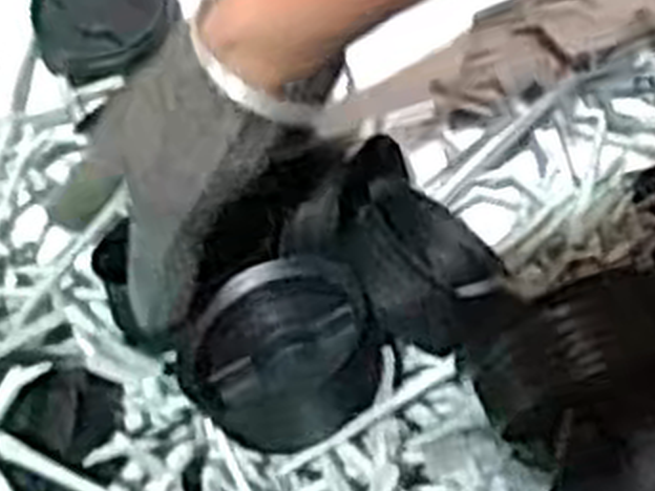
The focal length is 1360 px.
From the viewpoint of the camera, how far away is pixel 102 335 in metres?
0.58

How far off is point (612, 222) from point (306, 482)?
0.592ft

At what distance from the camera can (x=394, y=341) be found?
0.54m

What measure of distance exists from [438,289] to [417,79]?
0.15 meters

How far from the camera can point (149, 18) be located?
690 mm

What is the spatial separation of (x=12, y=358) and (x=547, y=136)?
268mm

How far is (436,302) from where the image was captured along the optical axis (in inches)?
21.49

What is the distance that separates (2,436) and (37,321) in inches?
2.51

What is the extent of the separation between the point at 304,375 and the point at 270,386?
0.046 feet

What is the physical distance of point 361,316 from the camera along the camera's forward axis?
0.53 m

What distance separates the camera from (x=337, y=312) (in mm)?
538

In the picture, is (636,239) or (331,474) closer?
(331,474)

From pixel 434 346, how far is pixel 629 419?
8.1 centimetres

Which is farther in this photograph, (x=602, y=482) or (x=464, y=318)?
(x=464, y=318)

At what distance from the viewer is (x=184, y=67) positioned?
467 millimetres

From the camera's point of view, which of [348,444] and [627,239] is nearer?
[348,444]

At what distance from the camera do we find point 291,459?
508mm

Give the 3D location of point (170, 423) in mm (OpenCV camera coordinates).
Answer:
(-64, 73, 571)

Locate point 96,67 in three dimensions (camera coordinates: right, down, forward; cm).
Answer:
(-11.7, -9.0, 68.6)

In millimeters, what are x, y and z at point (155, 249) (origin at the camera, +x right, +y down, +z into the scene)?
(-62, 1, 493)

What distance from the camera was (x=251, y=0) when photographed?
17.77 inches
